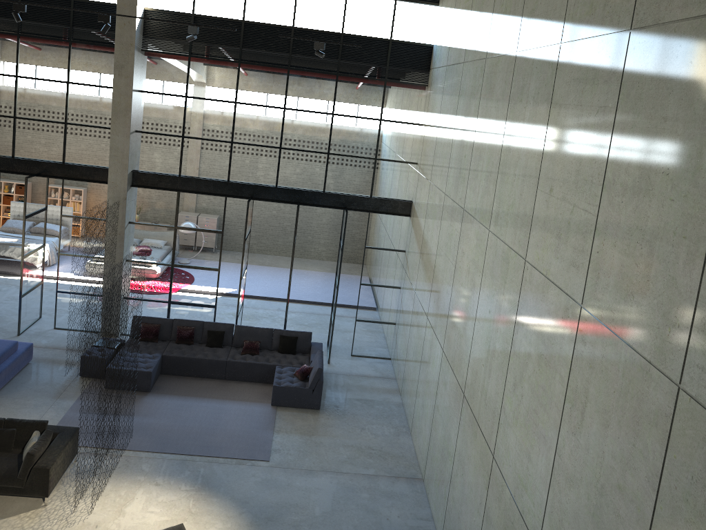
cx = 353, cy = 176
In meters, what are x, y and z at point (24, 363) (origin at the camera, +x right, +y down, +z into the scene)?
(-6.45, 3.66, 11.87)

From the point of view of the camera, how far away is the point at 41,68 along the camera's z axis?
1303 cm

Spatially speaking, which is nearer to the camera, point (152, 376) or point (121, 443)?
point (121, 443)

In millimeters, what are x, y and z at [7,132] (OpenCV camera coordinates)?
(-7533, -951, 13181)

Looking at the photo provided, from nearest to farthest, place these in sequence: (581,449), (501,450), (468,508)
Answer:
(581,449)
(501,450)
(468,508)

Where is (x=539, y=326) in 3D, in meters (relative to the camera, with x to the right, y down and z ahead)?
(1.82, 1.46, 5.92)

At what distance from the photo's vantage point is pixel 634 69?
4665 mm

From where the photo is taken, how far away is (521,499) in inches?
232

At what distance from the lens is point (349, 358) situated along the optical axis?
46.5ft

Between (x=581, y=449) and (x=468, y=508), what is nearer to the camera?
(x=581, y=449)

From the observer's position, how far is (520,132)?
7.10 metres

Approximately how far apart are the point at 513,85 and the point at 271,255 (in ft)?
51.5

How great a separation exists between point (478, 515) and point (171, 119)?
982cm

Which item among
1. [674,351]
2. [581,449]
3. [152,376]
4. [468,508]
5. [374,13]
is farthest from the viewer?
[374,13]

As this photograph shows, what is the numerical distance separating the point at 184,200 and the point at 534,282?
9.35 m

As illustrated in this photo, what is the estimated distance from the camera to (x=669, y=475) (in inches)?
146

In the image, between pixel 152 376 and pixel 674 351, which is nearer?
pixel 674 351

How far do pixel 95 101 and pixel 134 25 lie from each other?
1.96m

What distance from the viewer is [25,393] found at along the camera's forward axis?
36.3 ft

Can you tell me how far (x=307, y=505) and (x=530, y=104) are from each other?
6651 millimetres

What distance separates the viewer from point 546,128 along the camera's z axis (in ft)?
20.7

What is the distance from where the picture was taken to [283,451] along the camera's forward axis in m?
10.2

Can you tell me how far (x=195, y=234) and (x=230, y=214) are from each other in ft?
26.2
